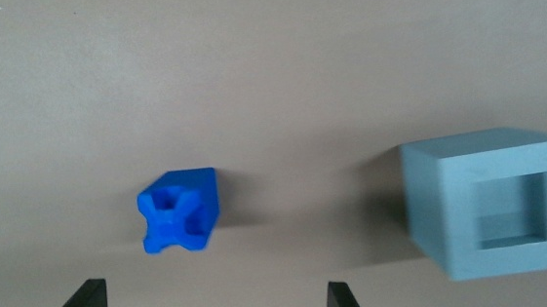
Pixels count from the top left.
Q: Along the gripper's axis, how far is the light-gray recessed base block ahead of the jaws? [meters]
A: 0.115
